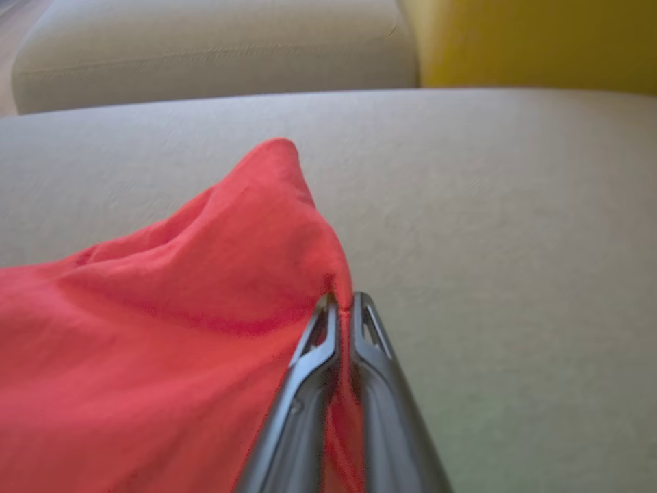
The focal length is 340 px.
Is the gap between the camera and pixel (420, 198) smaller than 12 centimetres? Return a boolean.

false

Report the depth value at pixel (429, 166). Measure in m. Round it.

0.25 metres

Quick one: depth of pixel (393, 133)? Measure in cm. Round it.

28 centimetres

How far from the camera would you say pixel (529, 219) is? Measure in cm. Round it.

21 centimetres

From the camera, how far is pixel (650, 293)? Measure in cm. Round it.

17 centimetres

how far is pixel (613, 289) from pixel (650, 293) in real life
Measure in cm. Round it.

2 centimetres

